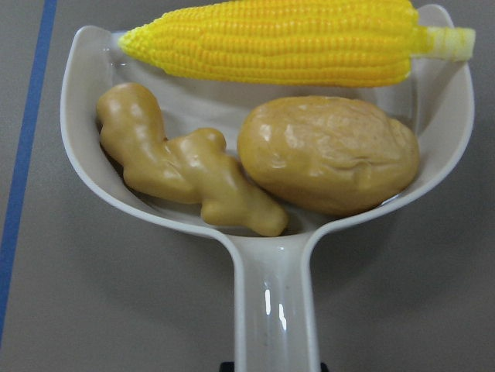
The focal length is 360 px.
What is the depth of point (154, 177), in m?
0.189
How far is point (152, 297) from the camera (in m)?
0.208
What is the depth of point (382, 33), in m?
0.177
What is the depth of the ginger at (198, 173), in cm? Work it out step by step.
Actual size ≈ 12.3 cm
Edges: (97, 113), (285, 225)
Size in the image = √((285 − 97)² + (225 − 113)²) = 219 px
Depth = focal length × actual size ÷ size in the image = 360 × 12.3 ÷ 219 = 20.2 cm
